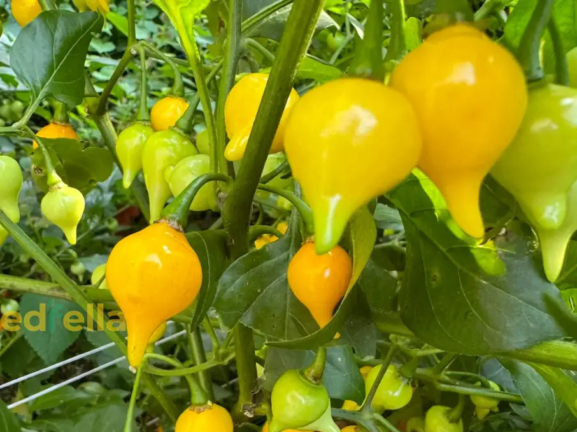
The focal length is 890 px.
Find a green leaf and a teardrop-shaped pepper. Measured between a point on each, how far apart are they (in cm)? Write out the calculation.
Green leaf: at (470, 285), depth ≈ 17.3 cm
Teardrop-shaped pepper: at (463, 112), depth ≈ 12.9 cm
Offset in the image plane ≈ 2.6 cm
Depth offset = 17.3 - 12.9 = 4.4 cm
Distance = √(offset in the image plane² + depth offset²) = √(2.6² + 4.4²) = 5.1 cm
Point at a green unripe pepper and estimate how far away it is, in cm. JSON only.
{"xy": [159, 161], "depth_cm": 20.2}
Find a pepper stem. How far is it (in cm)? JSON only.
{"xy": [129, 424], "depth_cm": 22.3}
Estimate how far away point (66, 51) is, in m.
0.23
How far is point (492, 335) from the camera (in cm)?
16.9
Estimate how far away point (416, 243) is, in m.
0.18
